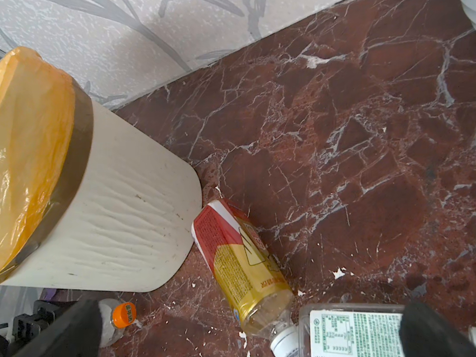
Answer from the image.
Does the red-and-yellow labelled bottle at pixel column 241, row 265 lie more than 30 centimeters away from the gripper's fingertips in a direct line? no
The green-and-white labelled bottle at pixel column 353, row 349 must be brought in line with the gripper. Does it move left or right in the image? left
Should the gripper go down or up in the frame to narrow its gap to the green-and-white labelled bottle at pixel column 353, row 349? down
Does pushing the gripper 20 centimeters ahead make its fingertips undershoot the green-and-white labelled bottle at pixel column 353, row 349? no
